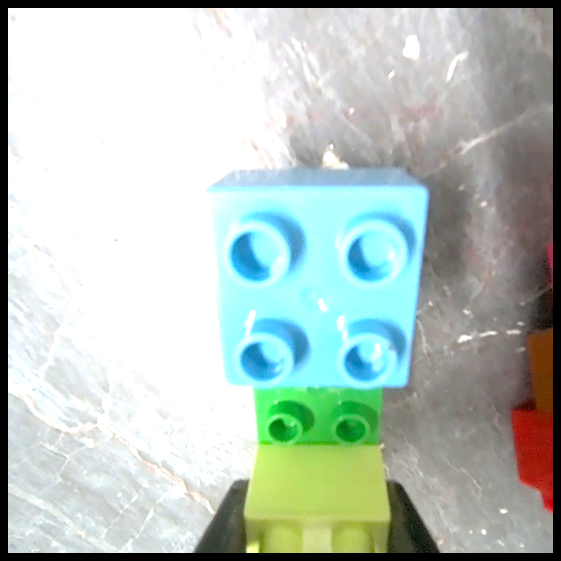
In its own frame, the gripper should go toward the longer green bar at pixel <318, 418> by 0.1 inches to the left and 0.8 inches up.
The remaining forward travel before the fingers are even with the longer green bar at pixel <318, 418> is 0.2 inches.
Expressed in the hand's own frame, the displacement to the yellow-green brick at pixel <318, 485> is 0.1 inches to the left, 0.5 inches up and 0.3 inches back.
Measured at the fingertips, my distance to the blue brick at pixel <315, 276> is 2.6 inches.
